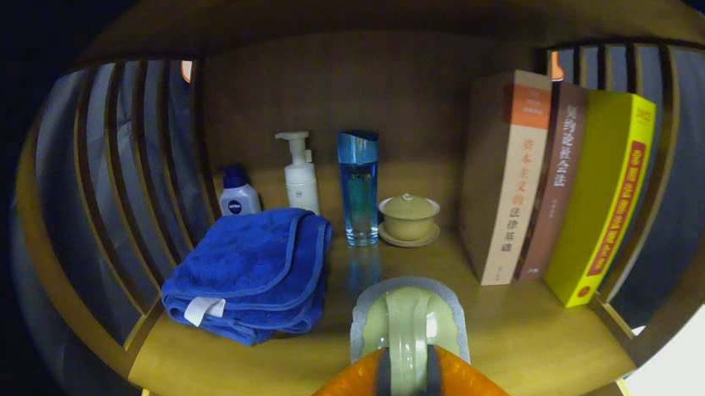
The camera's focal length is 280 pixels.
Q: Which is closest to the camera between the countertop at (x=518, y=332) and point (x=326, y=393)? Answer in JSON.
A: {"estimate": "point (x=326, y=393)"}
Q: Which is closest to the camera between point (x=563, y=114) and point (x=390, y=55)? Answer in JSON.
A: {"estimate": "point (x=563, y=114)"}
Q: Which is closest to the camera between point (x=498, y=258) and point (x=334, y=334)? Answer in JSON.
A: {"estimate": "point (x=334, y=334)"}
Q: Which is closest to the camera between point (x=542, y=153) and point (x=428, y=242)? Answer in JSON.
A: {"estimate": "point (x=542, y=153)"}
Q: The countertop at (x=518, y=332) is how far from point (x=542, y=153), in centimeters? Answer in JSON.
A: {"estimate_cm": 20.9}
